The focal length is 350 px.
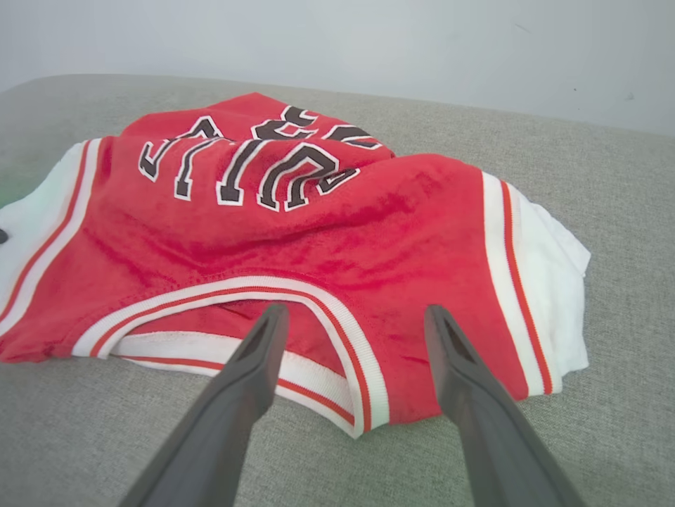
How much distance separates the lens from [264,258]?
0.641ft

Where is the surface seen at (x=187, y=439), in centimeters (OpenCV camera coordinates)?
(-2.8, 3.5, 6.5)

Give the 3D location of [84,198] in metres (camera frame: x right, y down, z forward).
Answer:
(-0.184, -0.039, 0.255)

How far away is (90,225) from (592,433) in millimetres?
314

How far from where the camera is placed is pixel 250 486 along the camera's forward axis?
6.16 inches

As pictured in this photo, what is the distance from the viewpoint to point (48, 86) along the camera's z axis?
1.626 feet

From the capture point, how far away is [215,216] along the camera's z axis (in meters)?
0.188

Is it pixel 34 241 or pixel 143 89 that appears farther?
pixel 143 89

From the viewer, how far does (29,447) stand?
182 millimetres

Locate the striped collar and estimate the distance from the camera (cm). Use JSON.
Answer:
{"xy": [233, 285], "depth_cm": 19.5}

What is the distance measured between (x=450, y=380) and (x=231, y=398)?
49 millimetres

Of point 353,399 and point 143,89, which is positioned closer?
point 353,399

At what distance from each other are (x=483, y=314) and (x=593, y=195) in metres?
0.144

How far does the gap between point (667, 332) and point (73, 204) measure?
1.251 feet

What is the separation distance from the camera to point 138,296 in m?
0.199

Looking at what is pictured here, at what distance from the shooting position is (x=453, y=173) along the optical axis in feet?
0.588

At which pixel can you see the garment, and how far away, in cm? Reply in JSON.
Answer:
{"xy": [325, 232], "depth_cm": 19.1}

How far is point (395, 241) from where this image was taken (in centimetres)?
18.4

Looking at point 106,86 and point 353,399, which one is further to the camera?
point 106,86
